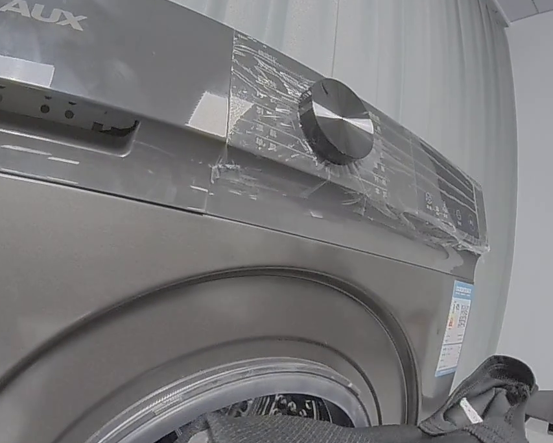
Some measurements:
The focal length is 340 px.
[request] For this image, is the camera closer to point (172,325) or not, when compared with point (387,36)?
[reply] Yes
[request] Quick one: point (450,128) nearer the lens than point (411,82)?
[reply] No
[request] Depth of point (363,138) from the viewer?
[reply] 23.6 cm
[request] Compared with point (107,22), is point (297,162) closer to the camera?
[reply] No
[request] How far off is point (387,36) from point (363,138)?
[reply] 127.1 cm
